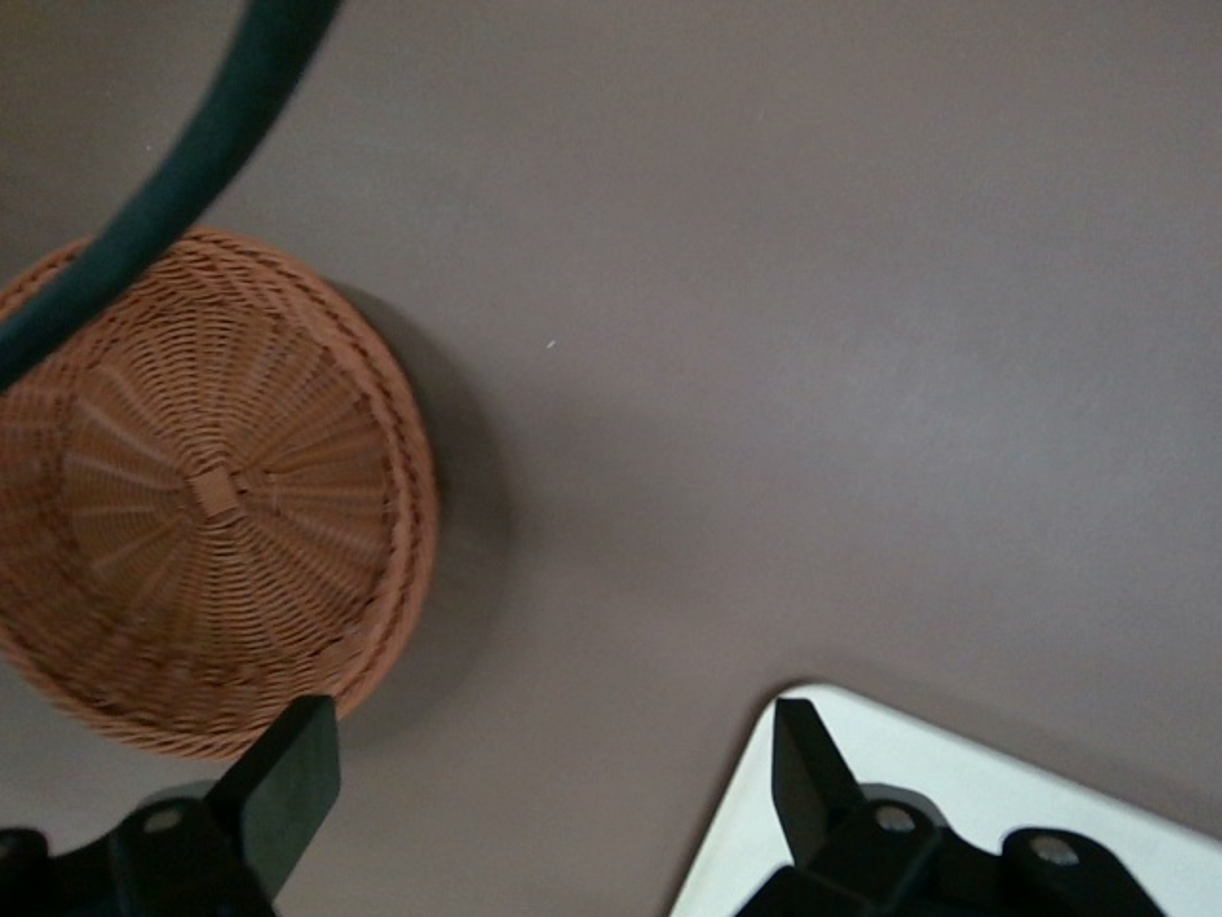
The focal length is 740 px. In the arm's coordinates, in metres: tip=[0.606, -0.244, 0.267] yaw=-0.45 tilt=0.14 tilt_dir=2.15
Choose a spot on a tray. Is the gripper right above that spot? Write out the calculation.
Tray: at (955, 803)
Spot straight below the gripper: (649, 516)
Gap right in the image ~ 0.173 m
Gap up in the image ~ -0.165 m
Image right, in the arm's axes = (cos(yaw), sin(yaw)) = (cos(-0.45), sin(-0.45)) = (0.900, -0.435)
Image up, in the arm's axes = (-sin(yaw), cos(yaw)) = (0.435, 0.900)
Move = gap right * image right + gap up * image up = 0.173 * (0.900, -0.435) + (-0.165) * (0.435, 0.900) = (0.084, -0.224) m
Goal = tip + move = (0.606, -0.244) + (0.084, -0.224) = (0.690, -0.468) m
Distance to move = sqrt(0.084**2 + (-0.224)**2) = 0.239 m
Lined up (within 0.02 m)? 0.239 >= 0.02, so no
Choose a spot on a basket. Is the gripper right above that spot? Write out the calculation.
Basket: at (193, 497)
Spot straight below the gripper: (649, 516)
Gap right in the image ~ -0.271 m
Gap up in the image ~ 0.014 m
Image right, in the arm's axes = (cos(yaw), sin(yaw)) = (cos(-0.45), sin(-0.45)) = (0.900, -0.435)
Image up, in the arm's axes = (-sin(yaw), cos(yaw)) = (0.435, 0.900)
Move = gap right * image right + gap up * image up = -0.271 * (0.900, -0.435) + 0.014 * (0.435, 0.900) = (-0.238, 0.130) m
Goal = tip + move = (0.606, -0.244) + (-0.238, 0.130) = (0.368, -0.114) m
Distance to move = sqrt((-0.238)**2 + 0.130**2) = 0.271 m
Lined up (within 0.02 m)? 0.271 >= 0.02, so no
